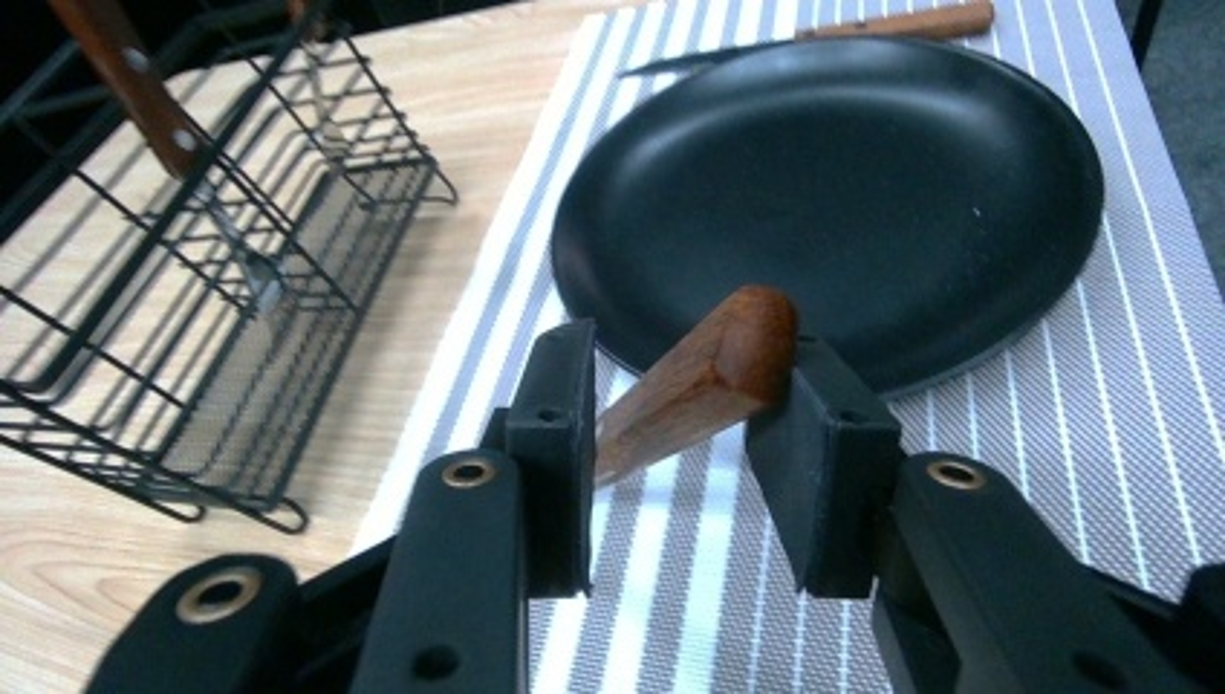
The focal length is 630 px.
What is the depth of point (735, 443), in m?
0.231
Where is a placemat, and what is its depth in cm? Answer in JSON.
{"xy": [1087, 412], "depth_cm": 20.1}
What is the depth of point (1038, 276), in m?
0.208
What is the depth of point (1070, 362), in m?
0.211
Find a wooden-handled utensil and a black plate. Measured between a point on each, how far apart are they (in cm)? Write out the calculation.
Wooden-handled utensil: pixel (720, 377), depth ≈ 9.1 cm
Black plate: pixel (862, 172), depth ≈ 27.7 cm
Gap in the image plane ≈ 12.7 cm
Depth gap = 27.7 − 9.1 = 18.6 cm
Straight-line distance = √(gap in the image plane² + depth gap²) = √(12.7² + 18.6²) = 22.5 cm
